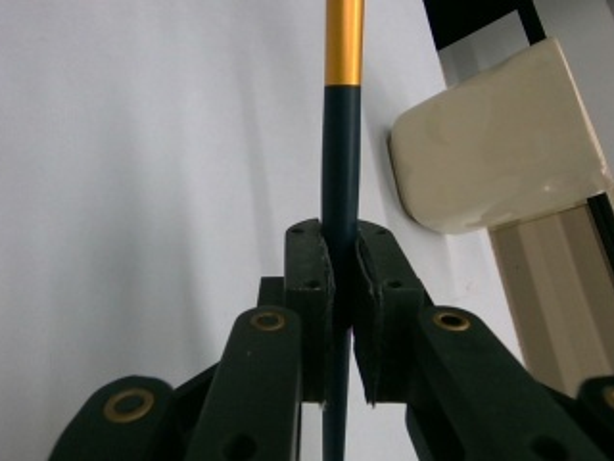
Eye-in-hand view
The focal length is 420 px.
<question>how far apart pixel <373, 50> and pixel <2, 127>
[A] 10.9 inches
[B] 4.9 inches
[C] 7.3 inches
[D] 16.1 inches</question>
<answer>[A]</answer>
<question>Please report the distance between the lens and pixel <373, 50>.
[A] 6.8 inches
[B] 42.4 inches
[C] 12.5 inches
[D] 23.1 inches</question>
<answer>[C]</answer>
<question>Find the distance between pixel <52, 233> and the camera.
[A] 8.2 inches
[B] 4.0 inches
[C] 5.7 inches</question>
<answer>[B]</answer>
